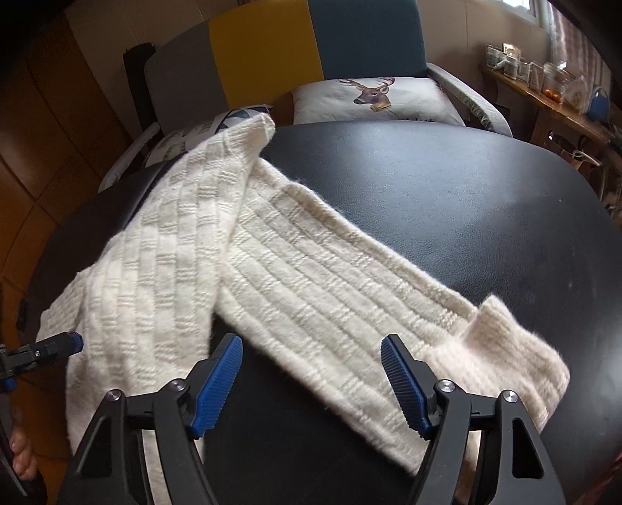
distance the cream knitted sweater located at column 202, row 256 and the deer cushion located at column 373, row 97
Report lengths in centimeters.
69.0 cm
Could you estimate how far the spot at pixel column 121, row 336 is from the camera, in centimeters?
13.6 cm
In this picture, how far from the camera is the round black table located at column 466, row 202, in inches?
9.2 in
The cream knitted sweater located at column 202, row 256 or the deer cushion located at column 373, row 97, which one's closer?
the cream knitted sweater
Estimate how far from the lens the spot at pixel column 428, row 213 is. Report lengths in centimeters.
23.1 cm
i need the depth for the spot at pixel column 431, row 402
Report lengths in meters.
0.065 m
